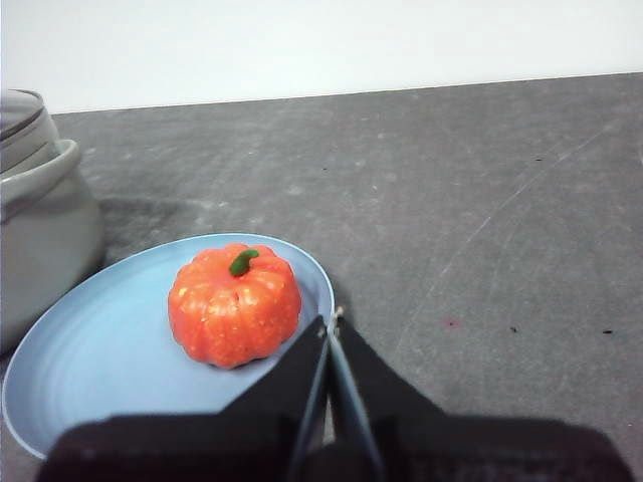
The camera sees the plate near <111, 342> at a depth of 0.315 metres.
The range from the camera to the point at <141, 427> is 0.055 metres.
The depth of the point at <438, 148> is 0.531 metres.
